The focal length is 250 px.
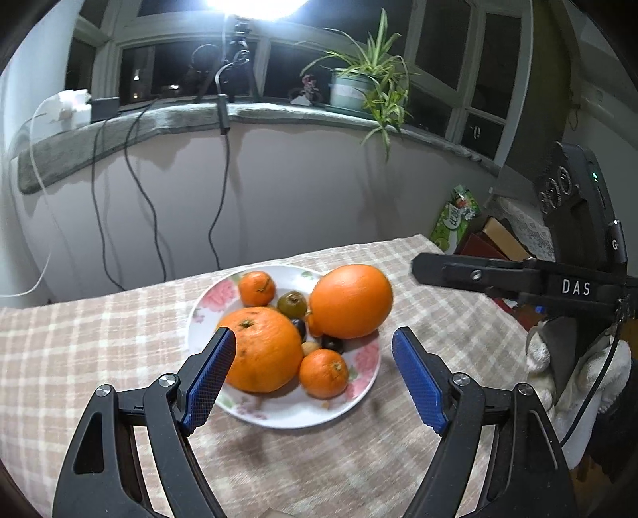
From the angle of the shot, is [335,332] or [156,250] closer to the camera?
[335,332]

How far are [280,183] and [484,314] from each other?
0.439 metres

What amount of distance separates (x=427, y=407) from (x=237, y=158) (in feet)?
1.431

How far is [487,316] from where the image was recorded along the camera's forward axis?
1.027ft

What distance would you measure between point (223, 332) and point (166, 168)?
363 mm

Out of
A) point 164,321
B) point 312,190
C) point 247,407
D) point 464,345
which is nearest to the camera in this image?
point 247,407

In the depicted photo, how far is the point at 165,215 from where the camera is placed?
0.385 meters

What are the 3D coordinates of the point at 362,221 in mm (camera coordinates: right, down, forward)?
(129, -116, 640)

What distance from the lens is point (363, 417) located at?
18.4 cm

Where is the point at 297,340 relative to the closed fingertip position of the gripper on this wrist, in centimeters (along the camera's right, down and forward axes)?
(-1.3, 2.5, 5.5)

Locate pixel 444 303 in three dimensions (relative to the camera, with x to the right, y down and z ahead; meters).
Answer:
(0.194, 0.058, 0.326)

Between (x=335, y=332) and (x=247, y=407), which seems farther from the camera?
(x=335, y=332)

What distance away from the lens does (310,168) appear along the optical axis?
0.470m

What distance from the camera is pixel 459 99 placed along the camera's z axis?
1369 mm

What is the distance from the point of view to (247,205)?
0.458m

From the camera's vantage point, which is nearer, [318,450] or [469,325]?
[318,450]

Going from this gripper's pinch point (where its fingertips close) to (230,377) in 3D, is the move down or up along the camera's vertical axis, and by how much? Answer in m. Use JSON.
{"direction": "down", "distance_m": 0.048}

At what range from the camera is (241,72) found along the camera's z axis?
0.346 metres

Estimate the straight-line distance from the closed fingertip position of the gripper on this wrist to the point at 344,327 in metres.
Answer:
0.072

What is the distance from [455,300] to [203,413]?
1.224 feet

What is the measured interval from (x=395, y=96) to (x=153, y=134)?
411mm

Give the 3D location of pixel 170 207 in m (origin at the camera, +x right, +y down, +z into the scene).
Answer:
(-0.260, -0.103, 0.381)

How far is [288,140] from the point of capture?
0.411m

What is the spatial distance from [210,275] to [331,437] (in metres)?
0.233

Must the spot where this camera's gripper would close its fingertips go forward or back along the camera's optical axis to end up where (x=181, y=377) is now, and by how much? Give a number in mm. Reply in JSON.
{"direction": "back", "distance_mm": 57}

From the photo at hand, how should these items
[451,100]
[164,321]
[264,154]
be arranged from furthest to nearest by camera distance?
[451,100], [264,154], [164,321]

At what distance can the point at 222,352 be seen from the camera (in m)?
0.098
